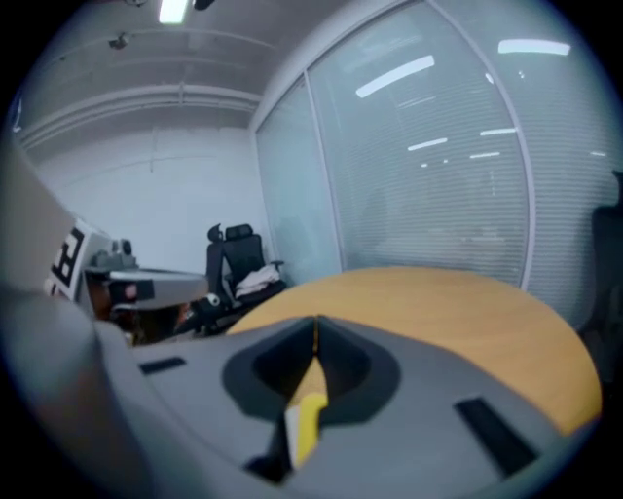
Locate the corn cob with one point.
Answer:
(308, 424)

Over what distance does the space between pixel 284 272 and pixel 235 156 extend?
172.7 centimetres

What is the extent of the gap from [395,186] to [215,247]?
1.568 meters

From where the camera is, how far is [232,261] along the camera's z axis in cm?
161.3

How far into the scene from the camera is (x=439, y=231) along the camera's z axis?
563 millimetres

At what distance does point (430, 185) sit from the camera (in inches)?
21.49

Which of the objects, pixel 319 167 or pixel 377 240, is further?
pixel 319 167

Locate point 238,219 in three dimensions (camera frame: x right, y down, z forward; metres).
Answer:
(-0.988, -0.331, 1.773)

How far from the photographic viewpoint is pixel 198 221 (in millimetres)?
1486

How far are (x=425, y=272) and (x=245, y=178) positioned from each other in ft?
7.092

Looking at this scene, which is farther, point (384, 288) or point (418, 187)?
point (418, 187)

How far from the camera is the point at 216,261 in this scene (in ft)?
3.998

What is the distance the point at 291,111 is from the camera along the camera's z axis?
1.089 meters

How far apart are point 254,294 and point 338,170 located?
1.352m

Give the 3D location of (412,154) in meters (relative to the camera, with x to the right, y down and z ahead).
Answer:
(0.478, -0.440, 0.565)

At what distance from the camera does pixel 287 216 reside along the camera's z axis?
1498mm

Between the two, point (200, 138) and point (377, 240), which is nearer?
point (377, 240)

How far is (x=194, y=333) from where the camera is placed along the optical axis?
113.3 centimetres
